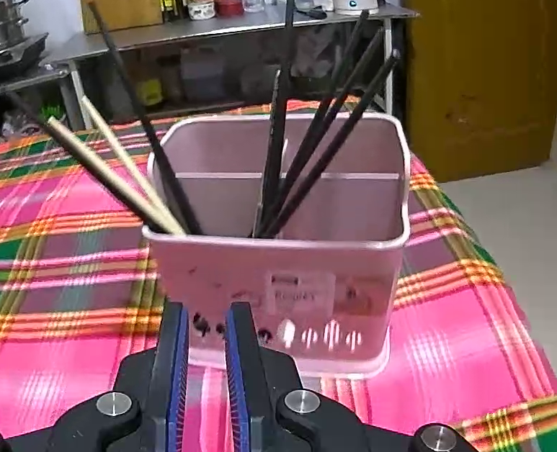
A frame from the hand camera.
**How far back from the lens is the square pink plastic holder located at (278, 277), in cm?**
24.0 cm.

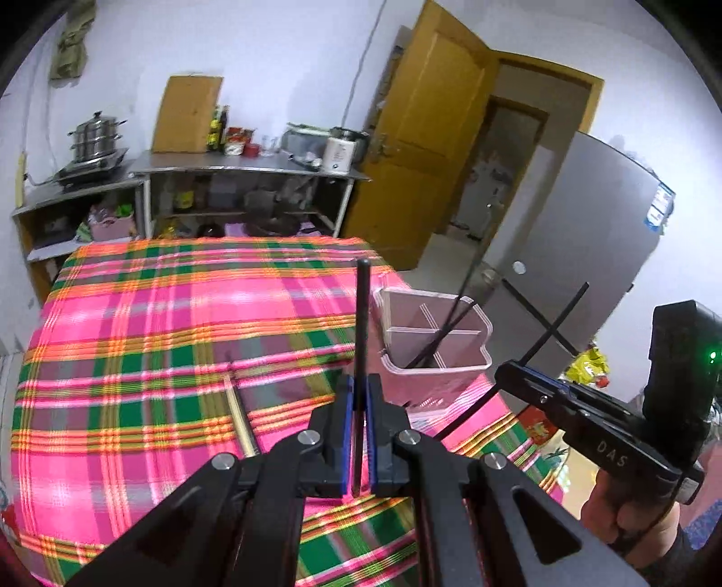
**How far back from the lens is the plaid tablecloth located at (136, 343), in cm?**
29.2 cm.

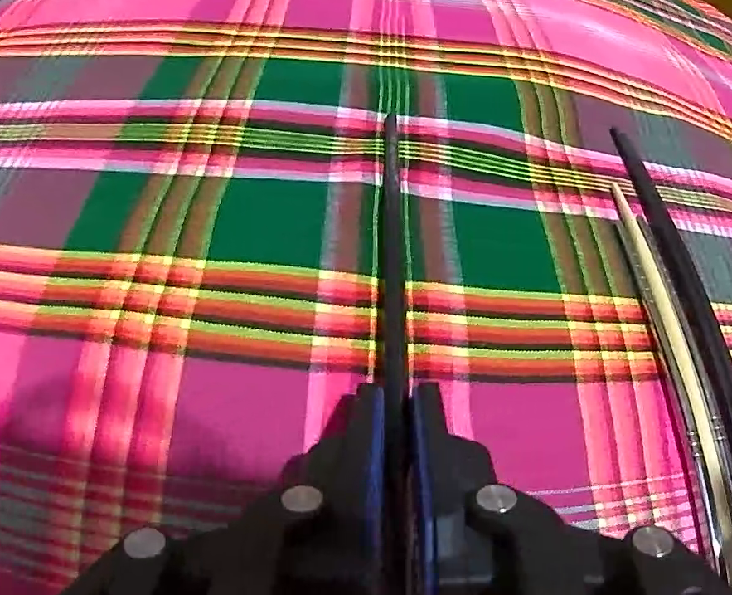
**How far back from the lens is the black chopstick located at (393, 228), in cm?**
16.0 cm.

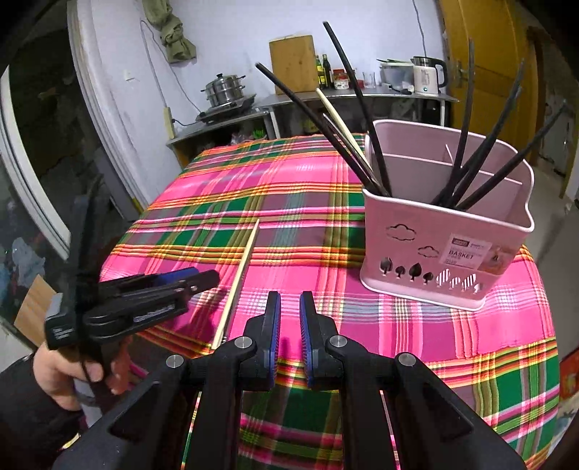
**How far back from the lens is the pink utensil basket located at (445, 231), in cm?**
12.9 cm.

